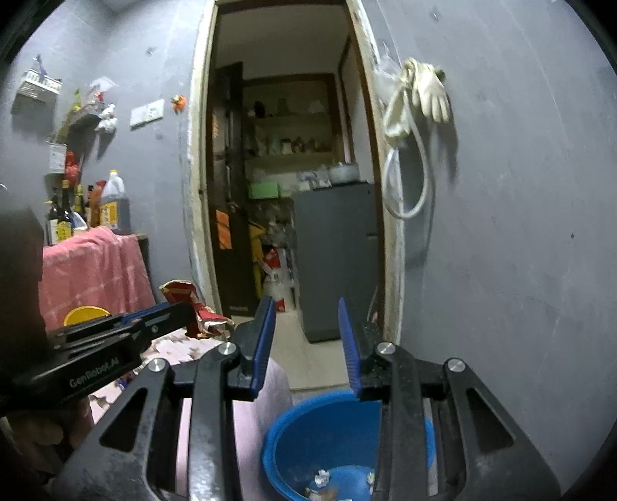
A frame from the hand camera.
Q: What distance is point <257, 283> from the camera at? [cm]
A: Roughly 174.7 cm from the viewpoint.
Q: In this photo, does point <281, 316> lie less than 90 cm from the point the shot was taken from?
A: no
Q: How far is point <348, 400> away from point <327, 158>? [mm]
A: Somewhere around 1956 mm.
